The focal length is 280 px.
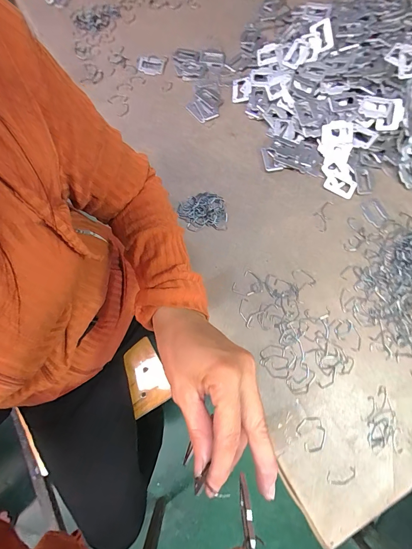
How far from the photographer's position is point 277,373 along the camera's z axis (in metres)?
0.443

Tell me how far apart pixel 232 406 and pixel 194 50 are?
70.4 centimetres

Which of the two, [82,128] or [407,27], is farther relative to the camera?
[407,27]

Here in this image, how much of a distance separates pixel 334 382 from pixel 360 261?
210 millimetres

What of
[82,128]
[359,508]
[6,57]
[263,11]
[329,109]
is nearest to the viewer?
[6,57]

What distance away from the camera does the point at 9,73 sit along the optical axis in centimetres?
16.1

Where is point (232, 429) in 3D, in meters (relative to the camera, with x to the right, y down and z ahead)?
(0.017, 0.100, 0.183)

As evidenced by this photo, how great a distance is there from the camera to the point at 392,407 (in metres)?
0.436

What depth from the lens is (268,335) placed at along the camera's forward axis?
1.504 ft

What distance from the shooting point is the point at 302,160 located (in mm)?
531

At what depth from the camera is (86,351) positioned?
1.292ft

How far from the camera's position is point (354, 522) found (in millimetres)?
391

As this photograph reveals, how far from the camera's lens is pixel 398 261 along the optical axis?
1.597ft

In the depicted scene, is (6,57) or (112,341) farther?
(112,341)

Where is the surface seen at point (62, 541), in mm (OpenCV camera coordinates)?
(-93, 173, 183)

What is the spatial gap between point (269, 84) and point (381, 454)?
664 millimetres

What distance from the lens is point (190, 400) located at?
0.207 metres

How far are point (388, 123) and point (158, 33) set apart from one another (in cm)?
51.1

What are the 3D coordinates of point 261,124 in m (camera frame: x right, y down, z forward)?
(0.109, -0.295, 0.556)

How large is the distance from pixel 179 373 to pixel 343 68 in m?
0.611

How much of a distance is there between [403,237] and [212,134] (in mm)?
399

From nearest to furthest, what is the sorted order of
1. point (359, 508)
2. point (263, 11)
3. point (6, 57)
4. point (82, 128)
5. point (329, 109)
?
point (6, 57)
point (82, 128)
point (359, 508)
point (329, 109)
point (263, 11)

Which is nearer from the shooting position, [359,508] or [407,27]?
[359,508]
